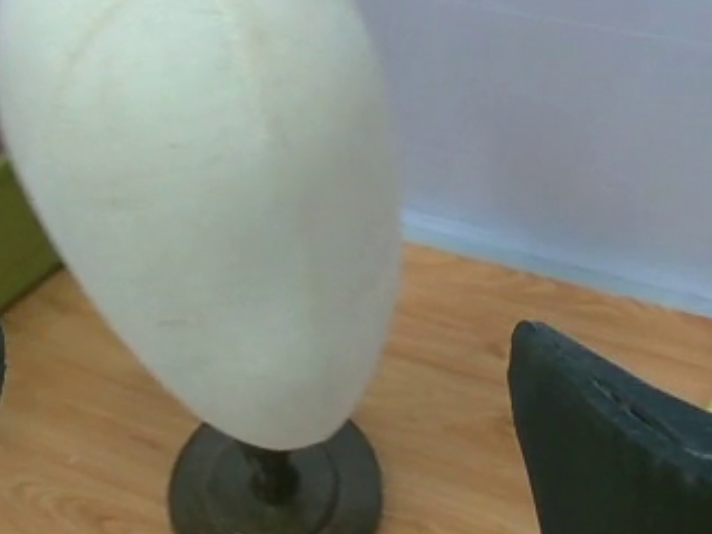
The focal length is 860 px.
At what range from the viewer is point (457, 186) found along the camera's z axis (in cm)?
76.0

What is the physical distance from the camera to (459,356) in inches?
28.00

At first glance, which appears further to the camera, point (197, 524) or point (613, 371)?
point (197, 524)

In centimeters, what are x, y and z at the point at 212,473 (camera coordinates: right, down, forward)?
(-10.5, 14.9, 62.2)

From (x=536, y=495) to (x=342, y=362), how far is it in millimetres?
206

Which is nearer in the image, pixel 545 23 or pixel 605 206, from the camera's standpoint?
pixel 545 23

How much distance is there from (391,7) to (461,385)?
29.8 centimetres

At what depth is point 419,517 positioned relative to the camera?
0.628m

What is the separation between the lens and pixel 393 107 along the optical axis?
2.349 feet

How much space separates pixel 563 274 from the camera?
76.7 cm

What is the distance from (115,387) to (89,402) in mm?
24

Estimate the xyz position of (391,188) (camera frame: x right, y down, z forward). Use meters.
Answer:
(0.013, -0.030, 0.333)

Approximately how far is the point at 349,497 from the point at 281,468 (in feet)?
0.199

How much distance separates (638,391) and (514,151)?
61.3 cm

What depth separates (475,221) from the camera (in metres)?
0.787

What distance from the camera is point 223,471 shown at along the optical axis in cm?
62.3

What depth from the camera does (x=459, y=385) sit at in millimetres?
695

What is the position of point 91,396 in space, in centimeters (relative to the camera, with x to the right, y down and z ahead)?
(-21.7, 10.6, 69.3)

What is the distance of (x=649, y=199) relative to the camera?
2.298 ft

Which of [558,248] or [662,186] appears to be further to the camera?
[558,248]

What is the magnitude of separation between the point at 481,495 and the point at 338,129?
41.9 centimetres

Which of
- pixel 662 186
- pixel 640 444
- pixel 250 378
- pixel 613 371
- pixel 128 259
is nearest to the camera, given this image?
pixel 640 444

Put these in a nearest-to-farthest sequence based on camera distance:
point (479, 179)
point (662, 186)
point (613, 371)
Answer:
point (613, 371)
point (662, 186)
point (479, 179)
